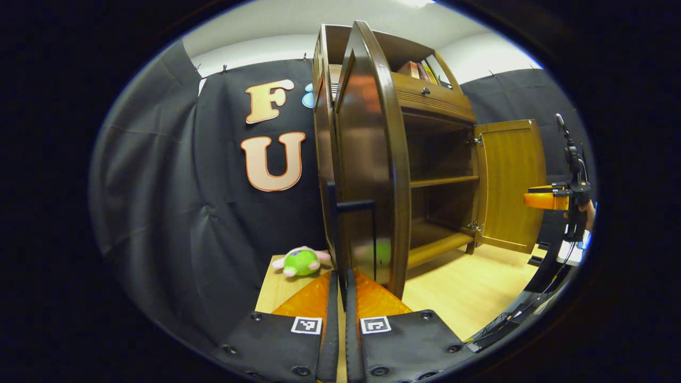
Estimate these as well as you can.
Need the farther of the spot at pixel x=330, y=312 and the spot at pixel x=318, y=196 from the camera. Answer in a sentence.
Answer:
Between the spot at pixel x=330, y=312 and the spot at pixel x=318, y=196, the greater distance from the camera belongs to the spot at pixel x=318, y=196.
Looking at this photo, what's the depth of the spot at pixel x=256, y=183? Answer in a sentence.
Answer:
The range from the camera to the spot at pixel x=256, y=183 is 82.0 centimetres.
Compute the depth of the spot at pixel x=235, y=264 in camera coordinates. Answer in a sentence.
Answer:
The spot at pixel x=235, y=264 lies at roughly 78.7 centimetres from the camera.
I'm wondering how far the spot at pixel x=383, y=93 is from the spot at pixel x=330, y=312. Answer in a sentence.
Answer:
The estimated distance from the spot at pixel x=383, y=93 to the spot at pixel x=330, y=312 is 20.1 centimetres.
